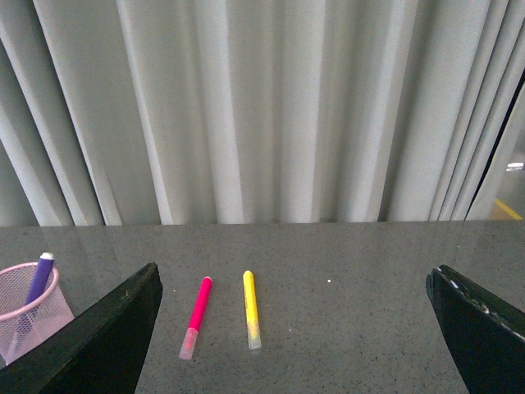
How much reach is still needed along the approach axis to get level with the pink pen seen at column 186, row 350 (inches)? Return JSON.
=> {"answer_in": 7.1}
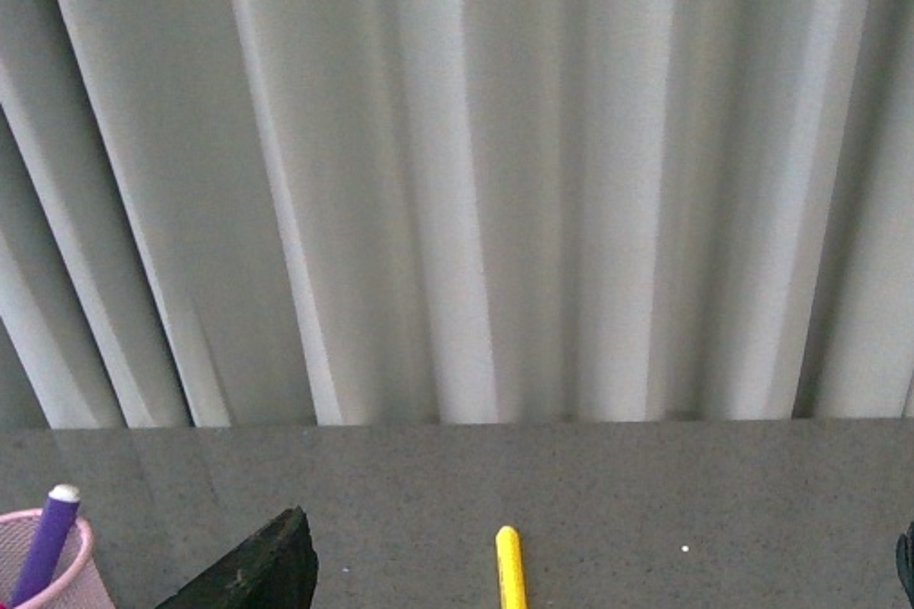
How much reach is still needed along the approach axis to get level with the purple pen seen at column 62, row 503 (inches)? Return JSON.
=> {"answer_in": 8.6}
